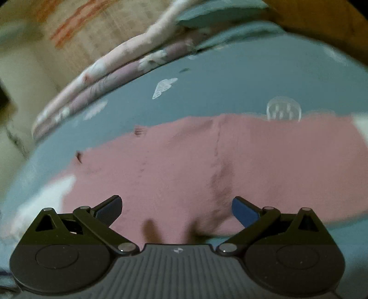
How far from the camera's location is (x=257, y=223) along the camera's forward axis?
0.240 feet

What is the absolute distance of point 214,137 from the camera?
213 mm

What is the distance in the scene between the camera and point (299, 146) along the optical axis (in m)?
0.148

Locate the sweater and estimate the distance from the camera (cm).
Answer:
[195, 160], 19.9 cm

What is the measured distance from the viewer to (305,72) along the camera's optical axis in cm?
24.1

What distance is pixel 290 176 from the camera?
13.3cm

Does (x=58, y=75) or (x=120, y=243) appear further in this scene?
(x=58, y=75)

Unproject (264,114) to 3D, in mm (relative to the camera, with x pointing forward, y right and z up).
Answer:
(216, 122, 61)

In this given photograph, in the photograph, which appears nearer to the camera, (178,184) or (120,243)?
(120,243)

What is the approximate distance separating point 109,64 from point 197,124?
805mm

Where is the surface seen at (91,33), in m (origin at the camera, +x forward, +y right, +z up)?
(1.700, -1.227, 1.745)

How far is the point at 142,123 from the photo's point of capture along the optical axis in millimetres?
348

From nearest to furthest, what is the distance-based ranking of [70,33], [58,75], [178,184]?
[178,184]
[70,33]
[58,75]

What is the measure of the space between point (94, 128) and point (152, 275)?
1.756ft

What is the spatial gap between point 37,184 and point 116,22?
2.224m

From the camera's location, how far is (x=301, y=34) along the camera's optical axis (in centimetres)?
38.1

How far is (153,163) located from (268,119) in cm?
16.9

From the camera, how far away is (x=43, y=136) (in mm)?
1136
